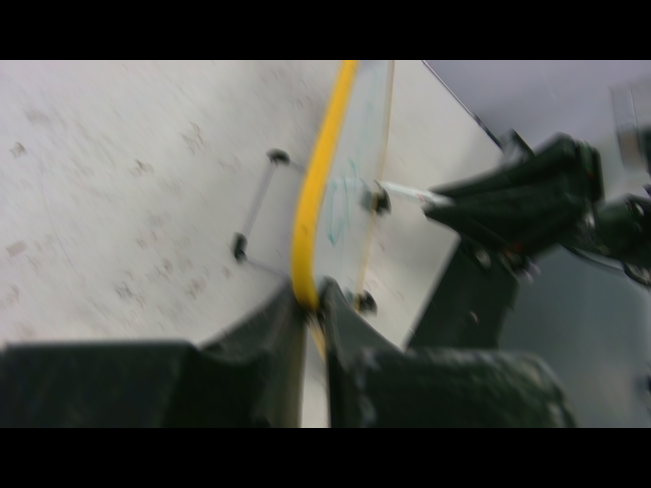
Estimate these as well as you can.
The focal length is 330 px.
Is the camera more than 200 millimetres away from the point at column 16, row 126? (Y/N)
Y
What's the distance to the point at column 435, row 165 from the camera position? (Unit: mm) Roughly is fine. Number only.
569
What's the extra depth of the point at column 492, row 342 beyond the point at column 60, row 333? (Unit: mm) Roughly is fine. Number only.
217
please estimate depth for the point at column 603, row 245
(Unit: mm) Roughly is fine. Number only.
264
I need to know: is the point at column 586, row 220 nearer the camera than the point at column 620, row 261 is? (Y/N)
Y
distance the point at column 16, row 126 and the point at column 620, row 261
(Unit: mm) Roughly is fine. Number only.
543
